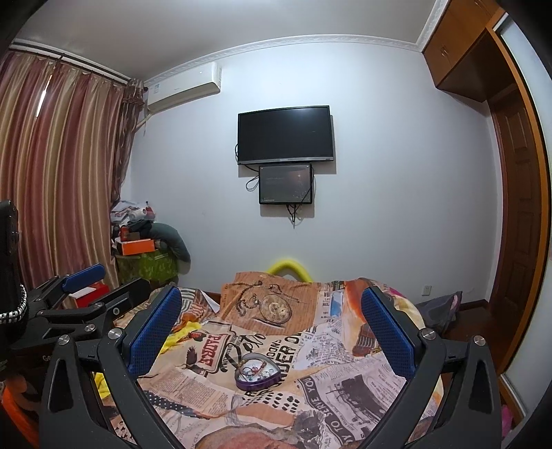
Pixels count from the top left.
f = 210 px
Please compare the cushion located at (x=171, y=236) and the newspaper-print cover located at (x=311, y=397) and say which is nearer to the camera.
the newspaper-print cover
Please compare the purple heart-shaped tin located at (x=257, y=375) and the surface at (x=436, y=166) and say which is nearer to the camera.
the purple heart-shaped tin located at (x=257, y=375)
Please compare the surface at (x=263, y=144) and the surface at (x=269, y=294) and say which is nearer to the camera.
the surface at (x=269, y=294)
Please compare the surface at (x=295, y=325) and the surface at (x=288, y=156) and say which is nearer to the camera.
the surface at (x=295, y=325)
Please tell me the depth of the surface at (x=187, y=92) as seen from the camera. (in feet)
about 5.3 ft
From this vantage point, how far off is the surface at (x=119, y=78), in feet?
about 4.6 ft
